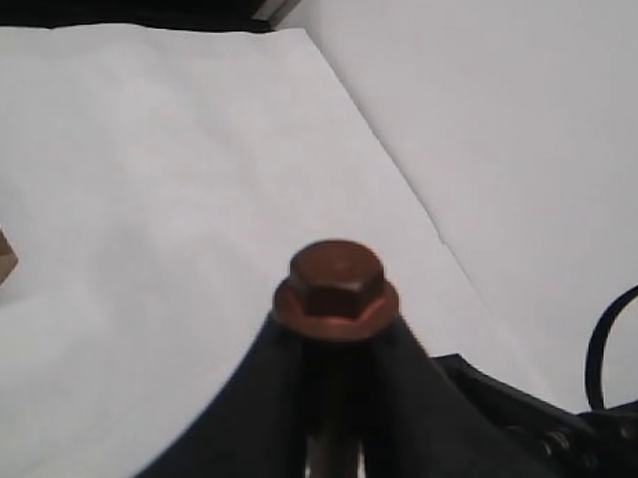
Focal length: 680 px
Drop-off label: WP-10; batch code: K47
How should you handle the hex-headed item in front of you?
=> Grip it firmly by the flat sides of its head and keep it upright so it doesn't slip.
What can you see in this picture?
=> A reddish-brown hex-headed bolt with a flange is held up close in front of dark gripper parts, with a plain white surface behind it.
Could you estimate how far the point at (337, 280) is from the camera? I need it in inches. Round it.
=> 4
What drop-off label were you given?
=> The drop-off label is WP-10.
which of the spot at pixel (439, 451) and the spot at pixel (322, 276) does the camera see from farther away
=> spot at pixel (322, 276)
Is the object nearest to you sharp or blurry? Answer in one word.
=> Blurry
